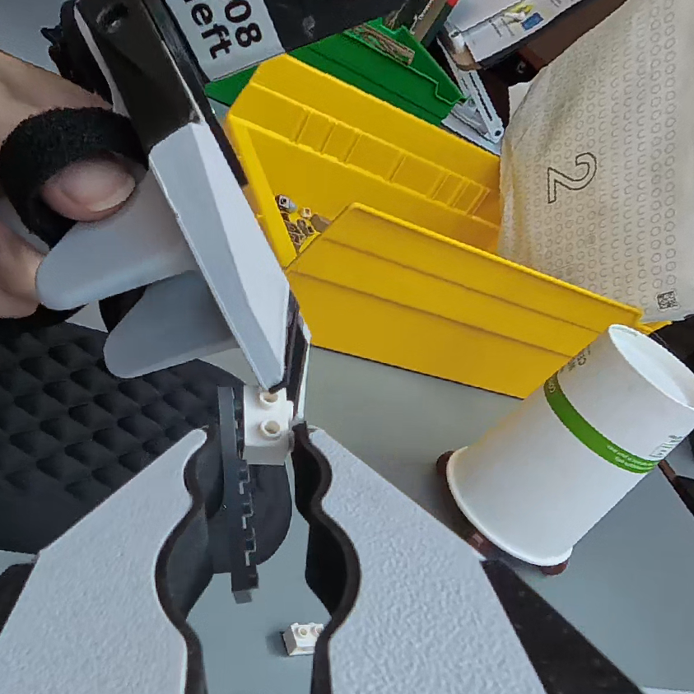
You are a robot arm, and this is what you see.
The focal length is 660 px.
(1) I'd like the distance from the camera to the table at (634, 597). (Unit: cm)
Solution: around 41.7 centimeters
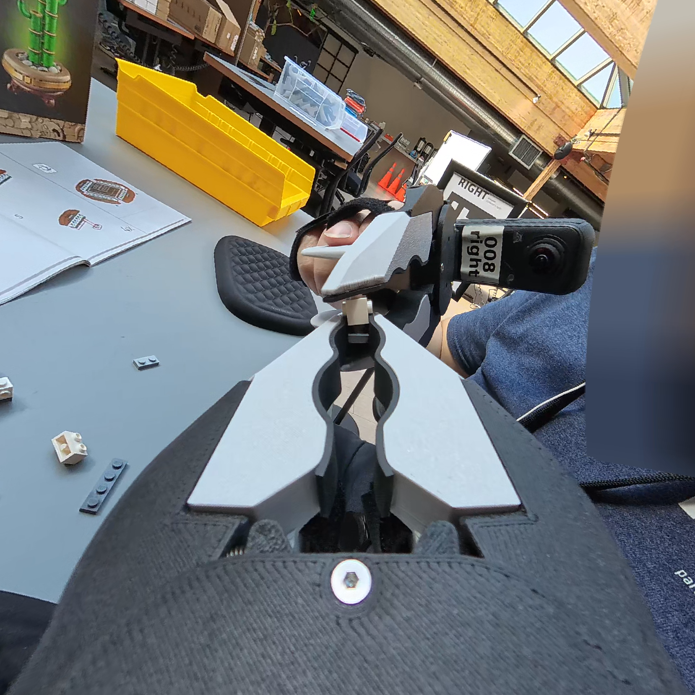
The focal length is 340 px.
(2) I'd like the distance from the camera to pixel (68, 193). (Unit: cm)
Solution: around 38.3 centimeters
